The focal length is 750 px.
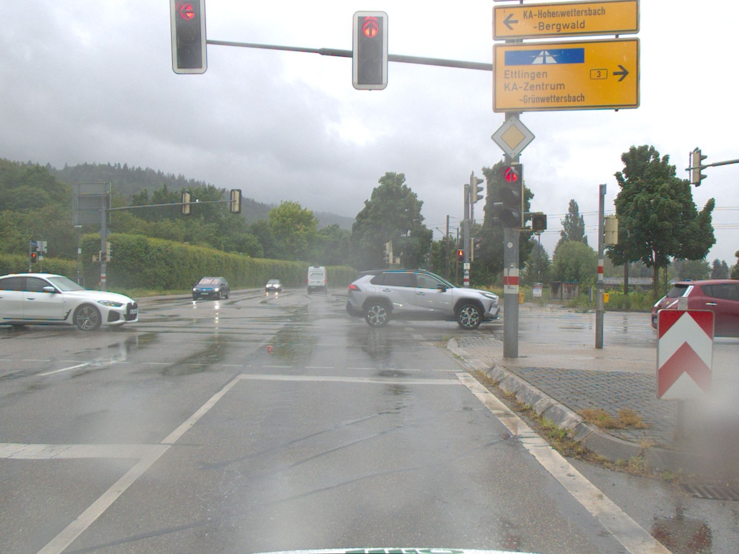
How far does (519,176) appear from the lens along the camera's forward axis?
169 feet

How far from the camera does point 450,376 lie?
11.4 meters

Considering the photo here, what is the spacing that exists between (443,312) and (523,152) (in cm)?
868

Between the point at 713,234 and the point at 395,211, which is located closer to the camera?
the point at 713,234

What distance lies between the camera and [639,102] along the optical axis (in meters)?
13.4

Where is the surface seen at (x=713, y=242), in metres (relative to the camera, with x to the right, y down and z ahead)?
(20.66, -1.99, 44.93)

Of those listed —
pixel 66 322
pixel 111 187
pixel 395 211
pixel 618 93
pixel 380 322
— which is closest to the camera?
pixel 618 93

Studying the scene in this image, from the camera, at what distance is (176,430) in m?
7.27

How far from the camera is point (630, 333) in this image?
668cm

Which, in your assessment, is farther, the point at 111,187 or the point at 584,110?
the point at 111,187

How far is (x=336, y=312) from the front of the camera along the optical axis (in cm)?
2210

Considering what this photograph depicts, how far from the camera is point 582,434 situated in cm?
678

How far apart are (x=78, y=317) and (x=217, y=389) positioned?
441 inches

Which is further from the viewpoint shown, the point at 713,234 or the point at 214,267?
the point at 214,267

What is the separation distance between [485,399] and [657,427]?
2839 millimetres

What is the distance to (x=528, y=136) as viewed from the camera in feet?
45.4

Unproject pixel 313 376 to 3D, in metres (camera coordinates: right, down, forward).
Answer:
(-0.83, 1.43, 11.17)

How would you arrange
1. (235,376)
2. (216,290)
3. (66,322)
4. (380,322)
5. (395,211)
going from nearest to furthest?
(235,376)
(66,322)
(380,322)
(216,290)
(395,211)

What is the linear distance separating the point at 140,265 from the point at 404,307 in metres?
38.0

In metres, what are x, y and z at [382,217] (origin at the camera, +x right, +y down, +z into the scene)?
(0.99, -4.52, 59.53)

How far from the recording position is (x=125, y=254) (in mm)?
54354

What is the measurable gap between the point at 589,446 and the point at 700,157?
85.5 ft

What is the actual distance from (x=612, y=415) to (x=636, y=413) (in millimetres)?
227
